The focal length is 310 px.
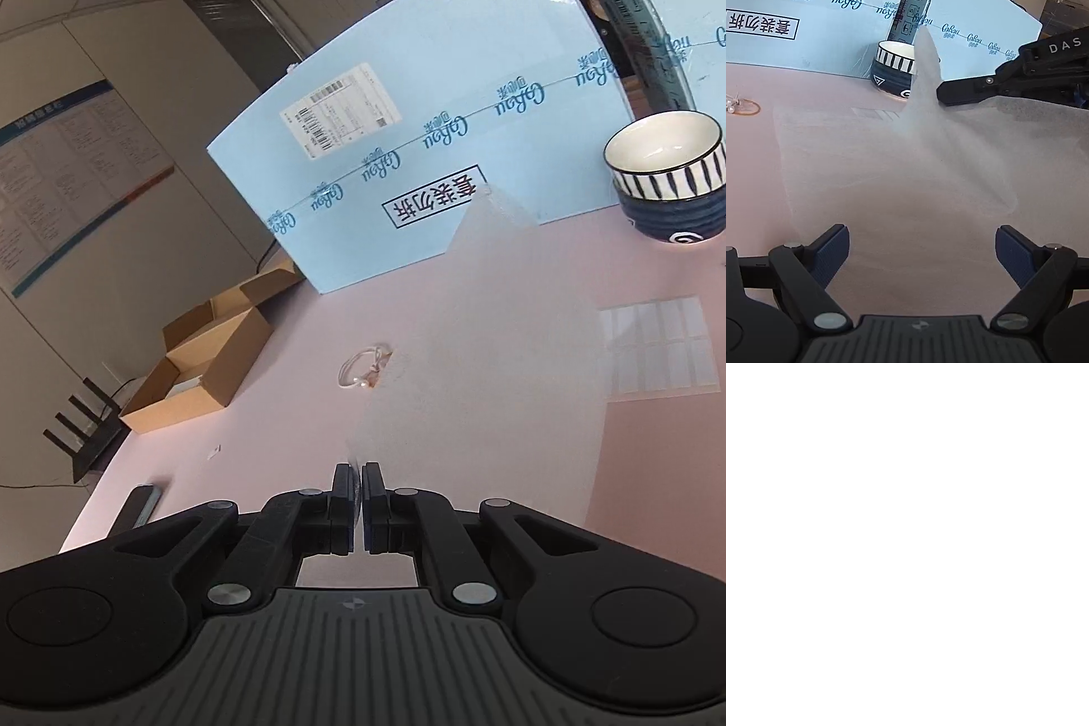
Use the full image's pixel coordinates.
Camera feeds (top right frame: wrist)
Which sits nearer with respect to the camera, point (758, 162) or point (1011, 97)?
point (1011, 97)

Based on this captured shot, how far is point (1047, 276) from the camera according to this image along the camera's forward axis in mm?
79

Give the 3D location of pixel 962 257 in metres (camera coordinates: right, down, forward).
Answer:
(0.038, 0.053, 0.209)

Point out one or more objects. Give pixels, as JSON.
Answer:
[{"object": "thin white translucent shopping bag", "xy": [961, 160]}]

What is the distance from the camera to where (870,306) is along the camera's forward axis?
15.4 cm

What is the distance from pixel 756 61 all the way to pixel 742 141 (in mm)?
279

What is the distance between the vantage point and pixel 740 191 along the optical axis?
19.1 cm

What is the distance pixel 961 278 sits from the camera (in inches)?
7.59

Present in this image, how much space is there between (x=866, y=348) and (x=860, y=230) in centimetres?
15.2

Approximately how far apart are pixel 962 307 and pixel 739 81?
38.3cm

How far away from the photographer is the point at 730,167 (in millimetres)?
208

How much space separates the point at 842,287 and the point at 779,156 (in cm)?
13.7

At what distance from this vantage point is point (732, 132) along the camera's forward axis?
0.820ft

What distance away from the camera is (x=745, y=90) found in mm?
342

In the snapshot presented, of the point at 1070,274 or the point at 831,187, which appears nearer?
the point at 1070,274

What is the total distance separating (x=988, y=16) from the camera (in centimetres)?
66.2

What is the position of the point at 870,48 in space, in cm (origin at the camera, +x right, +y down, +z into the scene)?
(-7.1, -24.7, 54.3)

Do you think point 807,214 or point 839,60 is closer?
point 807,214
